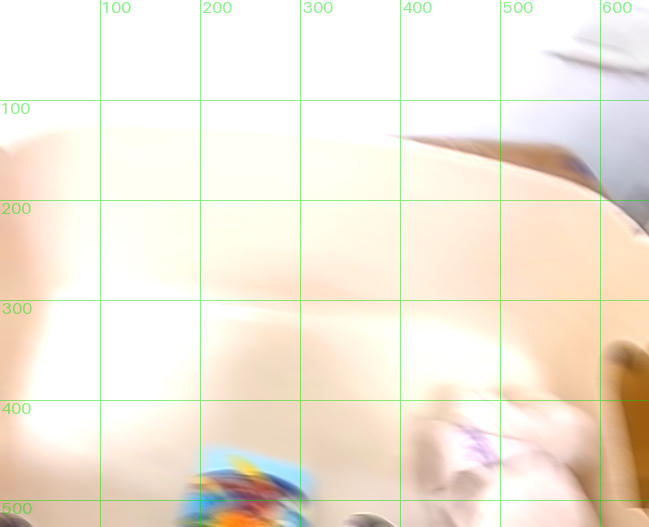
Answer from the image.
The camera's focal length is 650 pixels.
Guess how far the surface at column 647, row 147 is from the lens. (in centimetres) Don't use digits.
sixty centimetres
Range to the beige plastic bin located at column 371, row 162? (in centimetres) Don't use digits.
thirty centimetres
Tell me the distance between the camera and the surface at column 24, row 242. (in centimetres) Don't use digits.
twenty-eight centimetres
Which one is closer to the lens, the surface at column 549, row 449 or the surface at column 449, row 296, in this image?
the surface at column 549, row 449
